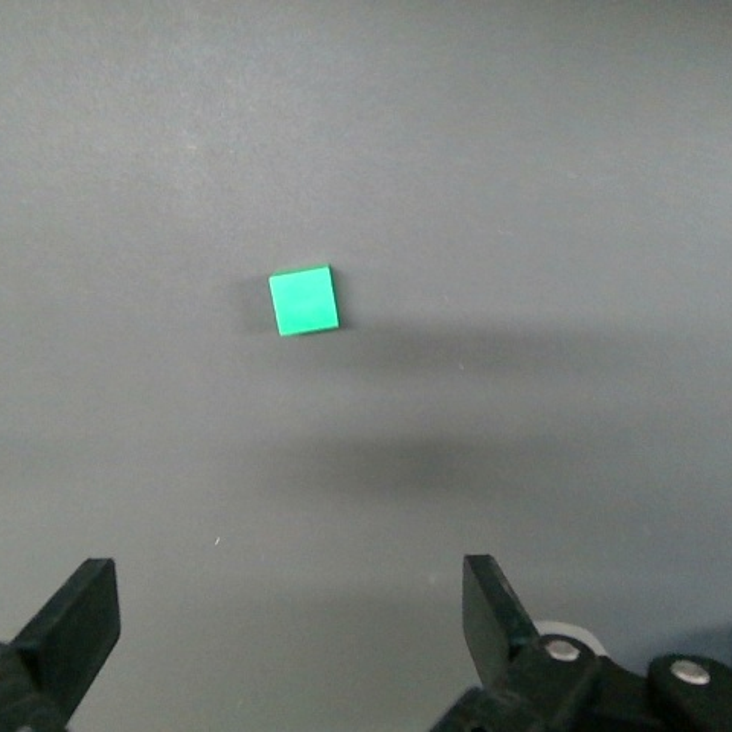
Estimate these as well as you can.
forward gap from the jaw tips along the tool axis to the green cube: 18.2 cm
